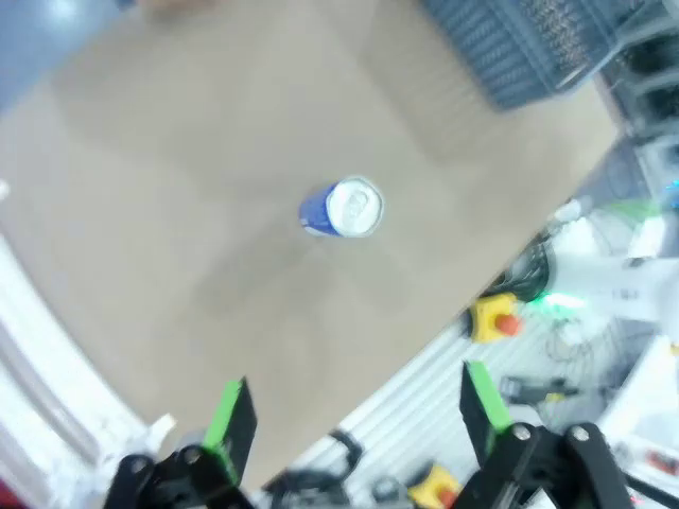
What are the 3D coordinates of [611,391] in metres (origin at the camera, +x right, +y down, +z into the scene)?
(0.733, 0.327, 0.855)

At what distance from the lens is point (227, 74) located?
397 millimetres

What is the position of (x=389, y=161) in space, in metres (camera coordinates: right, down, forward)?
(0.053, -0.141, 0.464)

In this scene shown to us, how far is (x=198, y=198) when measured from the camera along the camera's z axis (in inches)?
15.90

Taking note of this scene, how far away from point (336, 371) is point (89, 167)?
391 mm

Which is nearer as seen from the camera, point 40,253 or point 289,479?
point 40,253

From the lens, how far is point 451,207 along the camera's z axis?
19.52 inches

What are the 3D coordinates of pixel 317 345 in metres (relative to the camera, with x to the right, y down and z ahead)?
(-0.036, 0.086, 0.460)

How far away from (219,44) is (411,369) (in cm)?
58.8

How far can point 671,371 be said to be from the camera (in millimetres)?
777

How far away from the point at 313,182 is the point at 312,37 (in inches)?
7.55

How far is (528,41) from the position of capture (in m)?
0.390

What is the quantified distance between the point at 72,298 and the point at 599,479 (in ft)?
1.594

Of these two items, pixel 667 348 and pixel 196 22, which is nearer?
pixel 196 22

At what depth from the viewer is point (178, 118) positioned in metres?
0.387

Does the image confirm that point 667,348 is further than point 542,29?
Yes

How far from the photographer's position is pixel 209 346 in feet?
1.380

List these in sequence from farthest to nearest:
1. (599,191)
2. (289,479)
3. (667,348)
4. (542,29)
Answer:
1. (599,191)
2. (667,348)
3. (289,479)
4. (542,29)

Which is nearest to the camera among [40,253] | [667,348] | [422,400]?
[40,253]

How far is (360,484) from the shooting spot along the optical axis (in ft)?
2.102

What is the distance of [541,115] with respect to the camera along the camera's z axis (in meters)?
0.527

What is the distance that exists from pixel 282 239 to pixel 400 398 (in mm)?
382

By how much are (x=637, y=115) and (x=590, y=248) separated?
6.359ft
